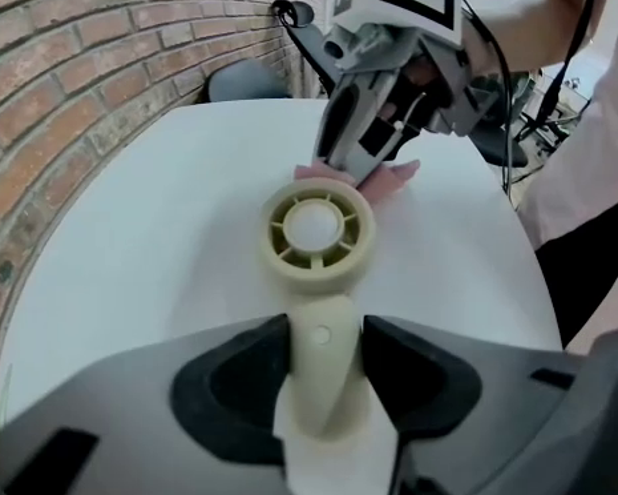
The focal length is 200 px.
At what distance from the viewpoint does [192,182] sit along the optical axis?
8.09 inches

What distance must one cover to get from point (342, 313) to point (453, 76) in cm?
15.5

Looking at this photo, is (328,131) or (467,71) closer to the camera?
(467,71)

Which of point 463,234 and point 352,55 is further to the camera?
point 463,234

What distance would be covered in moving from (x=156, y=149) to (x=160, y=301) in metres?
0.262

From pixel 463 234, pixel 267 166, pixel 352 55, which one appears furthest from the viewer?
pixel 267 166

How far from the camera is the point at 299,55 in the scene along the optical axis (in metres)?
1.060

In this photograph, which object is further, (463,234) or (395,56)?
(463,234)

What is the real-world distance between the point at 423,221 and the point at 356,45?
5.97 inches

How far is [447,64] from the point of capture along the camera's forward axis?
0.237 ft

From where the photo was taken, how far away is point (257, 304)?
0.136m

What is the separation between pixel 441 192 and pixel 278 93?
70.8 cm

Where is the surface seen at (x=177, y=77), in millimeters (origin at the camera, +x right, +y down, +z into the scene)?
(-321, -383, 322)

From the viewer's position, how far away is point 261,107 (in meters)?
0.301

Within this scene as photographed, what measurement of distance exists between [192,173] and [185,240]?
0.100 metres

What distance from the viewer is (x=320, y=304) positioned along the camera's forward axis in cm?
9.8

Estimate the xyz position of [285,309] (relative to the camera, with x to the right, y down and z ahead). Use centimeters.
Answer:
(-1.6, 4.2, 13.3)

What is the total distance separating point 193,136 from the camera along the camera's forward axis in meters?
0.265

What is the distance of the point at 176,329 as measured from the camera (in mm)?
128

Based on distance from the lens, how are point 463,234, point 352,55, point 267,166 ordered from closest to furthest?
point 352,55
point 463,234
point 267,166

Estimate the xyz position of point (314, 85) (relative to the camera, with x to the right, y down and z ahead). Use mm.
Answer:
(30, -1567, 1565)

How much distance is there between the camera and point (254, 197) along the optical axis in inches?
7.37

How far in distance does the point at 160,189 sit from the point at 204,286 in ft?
0.496
